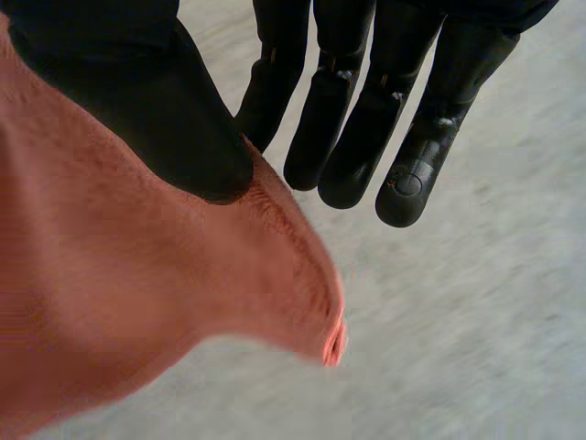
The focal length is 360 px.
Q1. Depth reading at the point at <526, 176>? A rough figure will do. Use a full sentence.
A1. The camera's distance to the point at <526, 176> comes out to 25 inches.

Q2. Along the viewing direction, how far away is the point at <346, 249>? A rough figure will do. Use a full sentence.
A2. Seen from the camera, the point at <346, 249> lies at a depth of 23 inches.

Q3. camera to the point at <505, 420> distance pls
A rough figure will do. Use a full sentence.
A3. Judging by eye, the point at <505, 420> is 23 inches from the camera.

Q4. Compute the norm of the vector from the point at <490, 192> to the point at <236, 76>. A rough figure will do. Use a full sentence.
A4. Measured point to point, the point at <490, 192> and the point at <236, 76> are 19 inches apart.

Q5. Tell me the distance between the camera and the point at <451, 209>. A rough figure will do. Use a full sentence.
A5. The point at <451, 209> has a depth from the camera of 24 inches.

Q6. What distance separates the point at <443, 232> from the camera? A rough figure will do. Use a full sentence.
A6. Seen from the camera, the point at <443, 232> lies at a depth of 24 inches.

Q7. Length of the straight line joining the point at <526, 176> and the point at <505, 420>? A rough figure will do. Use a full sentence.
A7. A straight line from the point at <526, 176> to the point at <505, 420> would be 16 inches long.

